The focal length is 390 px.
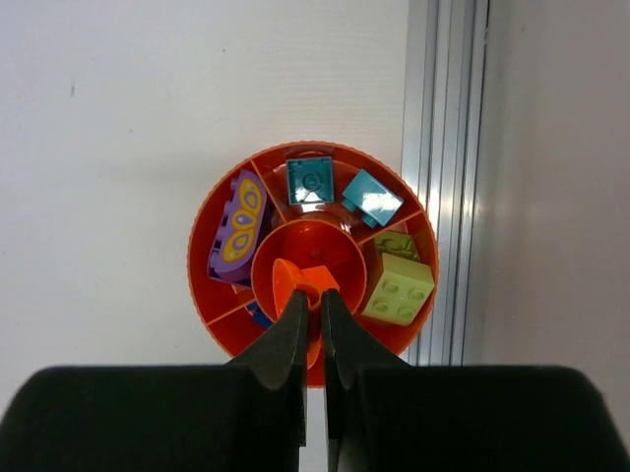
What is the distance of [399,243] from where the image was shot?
0.752ft

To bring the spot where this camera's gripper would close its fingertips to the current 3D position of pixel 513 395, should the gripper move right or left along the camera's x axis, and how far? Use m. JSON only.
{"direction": "right", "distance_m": 0.019}

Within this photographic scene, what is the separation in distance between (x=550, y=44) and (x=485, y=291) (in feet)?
0.579

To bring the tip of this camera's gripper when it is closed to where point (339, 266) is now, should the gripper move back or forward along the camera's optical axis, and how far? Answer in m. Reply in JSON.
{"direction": "forward", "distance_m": 0.047}

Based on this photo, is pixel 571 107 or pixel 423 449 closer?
pixel 423 449

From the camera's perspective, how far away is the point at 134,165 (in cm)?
31.9

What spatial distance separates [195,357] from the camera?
0.336 metres

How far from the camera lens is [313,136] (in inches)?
12.27

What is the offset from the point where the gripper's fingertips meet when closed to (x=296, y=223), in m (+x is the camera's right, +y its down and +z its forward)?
(-0.010, -0.030, 0.044)

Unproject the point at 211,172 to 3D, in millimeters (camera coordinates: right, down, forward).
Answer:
(-91, -56, 317)

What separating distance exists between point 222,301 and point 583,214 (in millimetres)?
206

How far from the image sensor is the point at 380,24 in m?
0.300

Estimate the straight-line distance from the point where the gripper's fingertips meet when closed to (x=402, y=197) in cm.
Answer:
9.4

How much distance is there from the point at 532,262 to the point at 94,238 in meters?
0.337

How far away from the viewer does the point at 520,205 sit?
0.261 meters

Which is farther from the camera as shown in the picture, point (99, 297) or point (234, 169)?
point (99, 297)

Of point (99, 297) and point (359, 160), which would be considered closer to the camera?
point (359, 160)

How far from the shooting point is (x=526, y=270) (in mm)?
251

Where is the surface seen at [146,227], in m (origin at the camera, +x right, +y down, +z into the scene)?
(-0.148, -0.011, 0.324)

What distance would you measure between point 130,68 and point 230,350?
0.796 ft

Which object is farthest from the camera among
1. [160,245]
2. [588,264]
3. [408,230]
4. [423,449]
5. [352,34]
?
[160,245]

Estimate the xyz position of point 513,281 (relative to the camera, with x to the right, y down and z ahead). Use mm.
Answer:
(133, 28, 267)

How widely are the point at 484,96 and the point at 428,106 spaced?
4.7 centimetres

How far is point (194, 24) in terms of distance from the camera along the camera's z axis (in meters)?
0.304

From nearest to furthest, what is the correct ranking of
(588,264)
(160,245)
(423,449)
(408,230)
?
1. (423,449)
2. (588,264)
3. (408,230)
4. (160,245)

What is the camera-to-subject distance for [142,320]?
13.15 inches

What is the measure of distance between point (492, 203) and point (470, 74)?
10.7 centimetres
